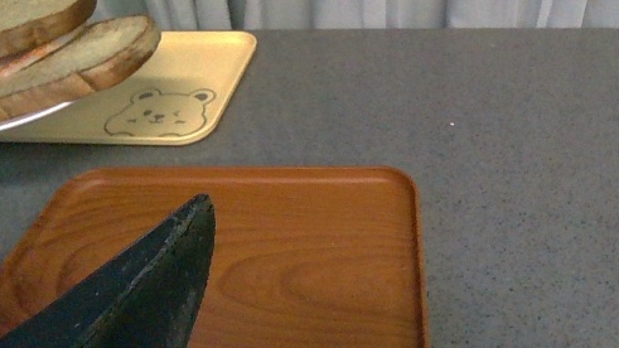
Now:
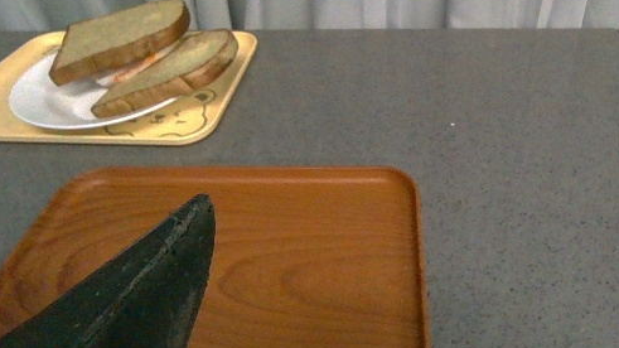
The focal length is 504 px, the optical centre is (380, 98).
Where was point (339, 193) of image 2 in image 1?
[339, 193]
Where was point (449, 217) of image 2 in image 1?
[448, 217]
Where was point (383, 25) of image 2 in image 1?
[383, 25]
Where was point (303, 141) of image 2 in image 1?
[302, 141]
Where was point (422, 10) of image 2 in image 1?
[422, 10]
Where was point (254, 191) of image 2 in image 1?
[253, 191]
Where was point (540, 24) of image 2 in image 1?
[539, 24]
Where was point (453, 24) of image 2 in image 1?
[452, 24]
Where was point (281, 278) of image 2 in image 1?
[280, 278]
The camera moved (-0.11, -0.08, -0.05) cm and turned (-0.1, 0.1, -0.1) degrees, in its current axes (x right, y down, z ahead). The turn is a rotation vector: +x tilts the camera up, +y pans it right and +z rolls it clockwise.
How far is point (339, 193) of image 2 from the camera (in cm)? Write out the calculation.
In image 1: (339, 193)
Lens distortion: small
With the camera's turn undone = (339, 193) rotated by (0.1, -0.1, 0.1) degrees = (338, 192)
Disparity in x = 338 - 339 = -1 px, too small to triangulate
Depth: about 43.2 cm
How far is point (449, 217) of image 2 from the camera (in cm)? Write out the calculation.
In image 1: (448, 217)
Lens distortion: small
With the camera's turn undone = (448, 217) rotated by (0.1, -0.1, 0.1) degrees = (447, 216)
Disparity in x = 447 - 449 = -2 px, too small to triangulate
Depth: about 41.0 cm
